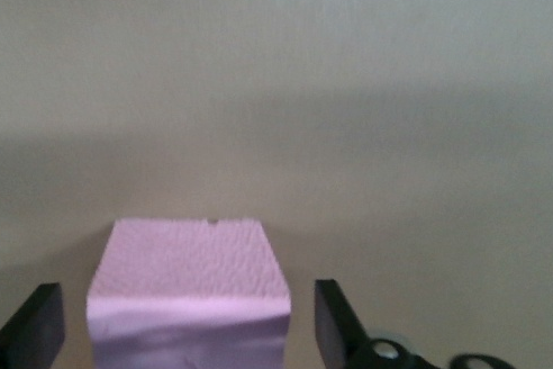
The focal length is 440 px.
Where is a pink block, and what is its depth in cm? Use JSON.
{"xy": [188, 296], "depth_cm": 13.1}
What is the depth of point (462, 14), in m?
0.177
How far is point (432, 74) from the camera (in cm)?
18.0
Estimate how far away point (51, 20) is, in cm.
16.5
